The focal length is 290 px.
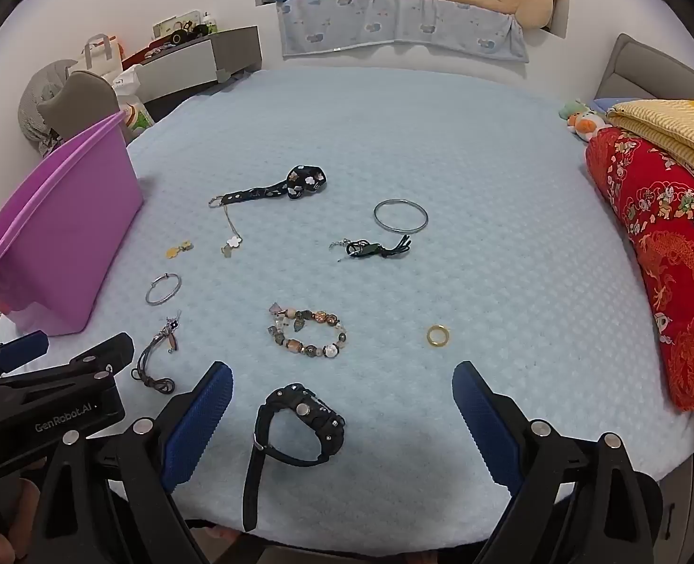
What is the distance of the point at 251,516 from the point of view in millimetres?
171

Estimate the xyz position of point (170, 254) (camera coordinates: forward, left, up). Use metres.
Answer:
(0.346, 0.242, 0.040)

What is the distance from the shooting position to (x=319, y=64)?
1.095 meters

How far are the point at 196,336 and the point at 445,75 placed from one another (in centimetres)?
133.3

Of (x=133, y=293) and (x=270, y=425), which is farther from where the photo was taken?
(x=133, y=293)

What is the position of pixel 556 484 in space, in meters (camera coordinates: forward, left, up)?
(0.043, -0.051, -0.048)

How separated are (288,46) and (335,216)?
1.252 m

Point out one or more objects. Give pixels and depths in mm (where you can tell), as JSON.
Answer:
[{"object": "black watch", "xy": [301, 425]}, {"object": "bed", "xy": [483, 161], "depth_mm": 488}]

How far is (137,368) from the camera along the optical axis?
9.42 inches

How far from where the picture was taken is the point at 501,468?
6.5cm

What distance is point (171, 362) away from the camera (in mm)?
253

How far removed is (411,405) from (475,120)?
73.0 centimetres

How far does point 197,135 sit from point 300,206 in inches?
18.46

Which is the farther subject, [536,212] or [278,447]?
[536,212]

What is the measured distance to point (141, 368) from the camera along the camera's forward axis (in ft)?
0.806

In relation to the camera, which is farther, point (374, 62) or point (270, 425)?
point (374, 62)

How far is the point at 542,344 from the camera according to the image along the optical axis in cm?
25.8

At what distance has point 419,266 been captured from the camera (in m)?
0.324
